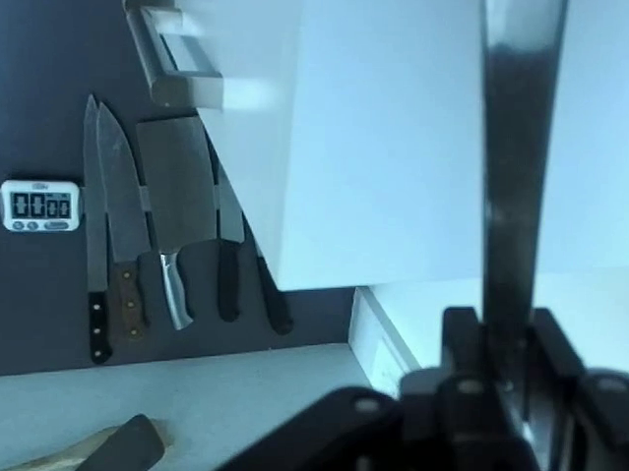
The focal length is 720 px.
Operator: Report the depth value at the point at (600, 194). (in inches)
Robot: 12 inches
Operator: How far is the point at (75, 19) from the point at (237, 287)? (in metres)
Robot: 0.39 metres
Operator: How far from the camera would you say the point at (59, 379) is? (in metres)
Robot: 1.00 metres
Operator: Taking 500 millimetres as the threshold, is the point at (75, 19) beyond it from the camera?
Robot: yes
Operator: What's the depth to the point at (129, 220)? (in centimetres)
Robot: 94 centimetres
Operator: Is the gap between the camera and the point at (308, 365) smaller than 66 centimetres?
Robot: no
